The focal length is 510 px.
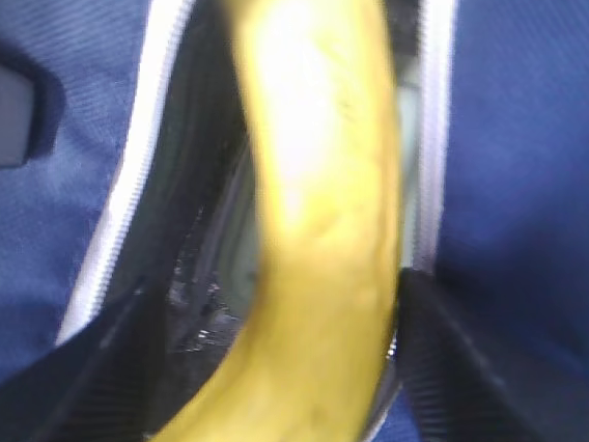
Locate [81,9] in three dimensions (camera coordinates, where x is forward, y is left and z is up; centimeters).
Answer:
(10.2, 4.4, 4.3)

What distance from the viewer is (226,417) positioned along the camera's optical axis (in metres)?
0.103

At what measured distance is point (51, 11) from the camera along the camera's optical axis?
0.103 metres

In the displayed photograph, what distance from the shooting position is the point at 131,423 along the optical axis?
9.8 cm

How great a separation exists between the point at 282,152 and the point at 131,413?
0.057m

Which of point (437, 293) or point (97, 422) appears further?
point (437, 293)

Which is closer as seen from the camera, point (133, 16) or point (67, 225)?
point (133, 16)

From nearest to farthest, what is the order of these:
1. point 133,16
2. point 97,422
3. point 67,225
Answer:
1. point 97,422
2. point 133,16
3. point 67,225

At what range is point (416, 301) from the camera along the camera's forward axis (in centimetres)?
10.5

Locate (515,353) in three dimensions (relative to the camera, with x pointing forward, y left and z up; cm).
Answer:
(8.5, -3.6, -2.2)

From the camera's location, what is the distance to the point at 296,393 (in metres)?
0.101

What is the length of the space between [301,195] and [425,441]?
0.055 metres

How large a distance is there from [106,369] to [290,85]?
0.058m

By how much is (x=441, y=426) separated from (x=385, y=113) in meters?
0.059

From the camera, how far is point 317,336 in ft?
0.328

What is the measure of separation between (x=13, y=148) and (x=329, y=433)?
0.093 meters

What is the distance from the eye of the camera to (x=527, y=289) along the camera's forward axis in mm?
106

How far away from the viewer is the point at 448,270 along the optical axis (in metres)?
0.113

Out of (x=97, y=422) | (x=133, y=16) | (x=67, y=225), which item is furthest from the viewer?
(x=67, y=225)

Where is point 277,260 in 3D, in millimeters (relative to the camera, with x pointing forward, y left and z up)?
(101, 3, -8)

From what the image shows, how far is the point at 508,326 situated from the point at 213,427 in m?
0.064

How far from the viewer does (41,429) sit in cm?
6.4
